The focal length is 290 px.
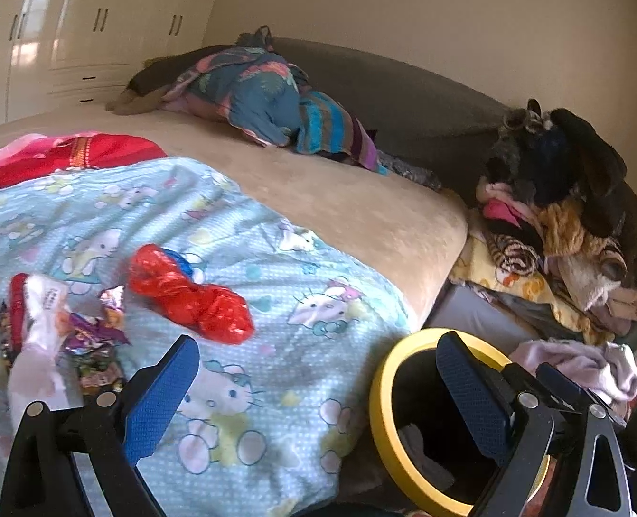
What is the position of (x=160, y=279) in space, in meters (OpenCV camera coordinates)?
(-0.166, 0.022, 0.276)

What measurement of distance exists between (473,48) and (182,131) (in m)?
1.694

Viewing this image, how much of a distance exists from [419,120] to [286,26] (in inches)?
56.43

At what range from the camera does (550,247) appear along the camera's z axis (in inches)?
30.14

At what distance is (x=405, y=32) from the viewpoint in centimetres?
141.7

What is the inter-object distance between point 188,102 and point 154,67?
1.059 ft

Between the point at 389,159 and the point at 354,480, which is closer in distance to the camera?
the point at 354,480

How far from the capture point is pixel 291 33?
180.2 centimetres

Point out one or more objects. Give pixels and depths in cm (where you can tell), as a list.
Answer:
- pale blue cartoon-print bedsheet (219, 266): 36.5 cm
- crumpled red plastic wrapper (193, 295): 27.0 cm
- white-and-red packet (39, 318)

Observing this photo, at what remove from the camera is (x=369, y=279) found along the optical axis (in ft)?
1.503

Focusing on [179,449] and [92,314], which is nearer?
[179,449]

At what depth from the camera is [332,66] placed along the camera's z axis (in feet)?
5.166

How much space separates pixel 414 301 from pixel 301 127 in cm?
86.8

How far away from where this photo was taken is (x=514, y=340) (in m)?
0.860

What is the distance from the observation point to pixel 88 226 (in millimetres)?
331

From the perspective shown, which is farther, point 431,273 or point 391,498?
point 431,273

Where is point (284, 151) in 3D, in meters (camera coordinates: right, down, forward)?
(-0.131, -0.419, 1.082)

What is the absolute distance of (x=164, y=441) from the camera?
6.54 inches
